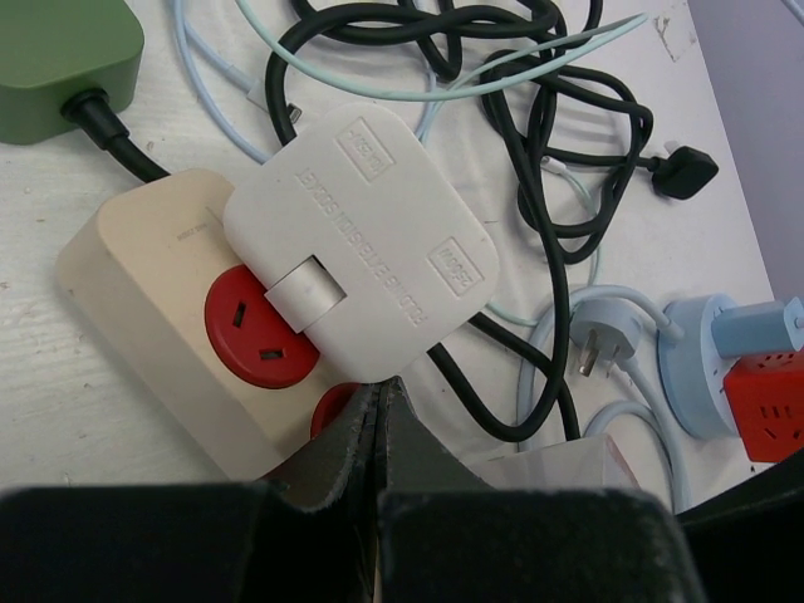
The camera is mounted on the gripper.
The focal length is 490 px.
Identify which is larger in the physical world, the large white adapter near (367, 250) or the plug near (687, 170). Return JSON. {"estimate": "large white adapter"}
Going by the image alone, is the plug on the right or the left of the power strip? Return JSON. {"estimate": "right"}
Is the plug a place that the large white adapter reaches by moving closer to the camera or farther from the camera? Return JSON. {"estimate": "farther"}
Looking through the camera, how would the power strip near (141, 269) have to move, left/right, up/down and forward/back, to end up at the large white adapter near (367, 250)? In inches, please. Count right and down and forward as positive. Return JSON. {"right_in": 2, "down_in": 0, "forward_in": 0}
